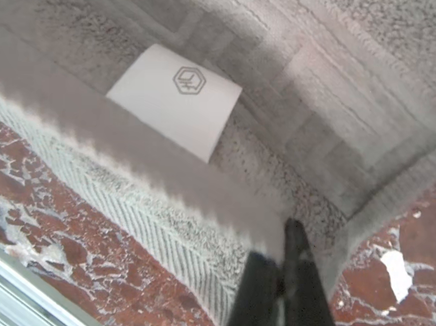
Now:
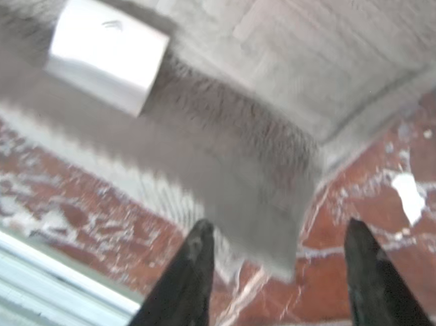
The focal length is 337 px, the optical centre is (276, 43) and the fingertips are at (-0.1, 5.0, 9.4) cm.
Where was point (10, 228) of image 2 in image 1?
[10, 256]
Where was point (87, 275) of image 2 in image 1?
[74, 314]
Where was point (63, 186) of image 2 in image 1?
[69, 222]
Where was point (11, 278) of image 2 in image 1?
out of view
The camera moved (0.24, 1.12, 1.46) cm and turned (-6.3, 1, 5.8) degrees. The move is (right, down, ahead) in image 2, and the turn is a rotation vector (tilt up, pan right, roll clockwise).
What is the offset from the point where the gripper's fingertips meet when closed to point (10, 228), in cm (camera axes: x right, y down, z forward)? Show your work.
In image 1: (10, 256)
Lens distortion: small, but non-square pixels can throw off triangulation
Estimated depth ≈ 17.5 cm
Right of the camera ≈ -13.8 cm
Down from the camera ≈ 9.0 cm
Offset = (right, down, depth) - fingertips = (-13.8, 9.0, 17.5) - (-0.1, 5.0, 9.4) = (-13.7, 4.0, 8.1) cm
Would closing now pinch that exact spot? no
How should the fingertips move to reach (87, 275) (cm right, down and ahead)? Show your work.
In image 1: (74, 314)
Lens distortion: small, but non-square pixels can throw off triangulation
Estimated depth ≈ 18.6 cm
Right of the camera ≈ -10.5 cm
Down from the camera ≈ 12.0 cm
Offset = (right, down, depth) - fingertips = (-10.5, 12.0, 18.6) - (-0.1, 5.0, 9.4) = (-10.4, 7.0, 9.2) cm
Would closing now pinch that exact spot? no
